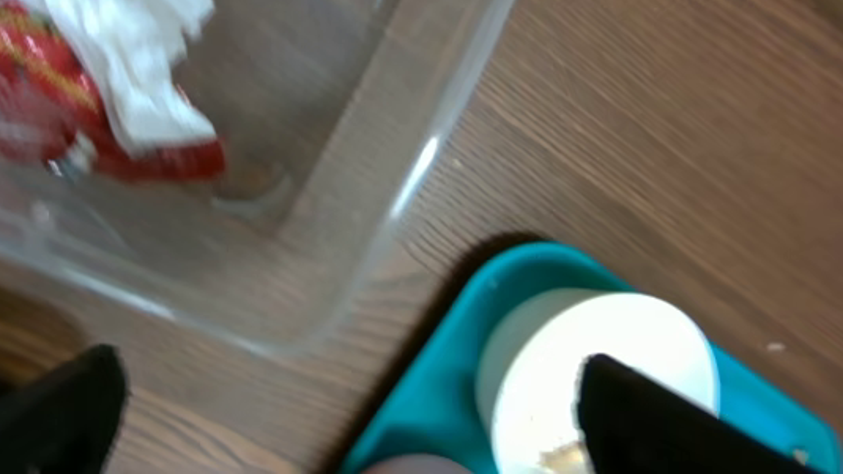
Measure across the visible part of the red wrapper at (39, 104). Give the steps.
Actual size ~ 4.7 cm
Edges: (7, 158), (72, 52)
Size in pixels = sqrt((72 - 7)**2 + (158 - 52)**2) = 124 px
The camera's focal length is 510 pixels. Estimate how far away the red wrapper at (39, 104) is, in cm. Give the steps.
Depth = focal length * actual size / size in pixels = 510 * 4.7 / 124 = 19.3 cm
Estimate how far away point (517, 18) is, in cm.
26.3
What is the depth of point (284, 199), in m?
0.250
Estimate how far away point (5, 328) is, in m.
0.231
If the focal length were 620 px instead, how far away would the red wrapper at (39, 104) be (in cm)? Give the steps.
Depth = focal length * actual size / size in pixels = 620 * 4.7 / 124 = 23.5 cm
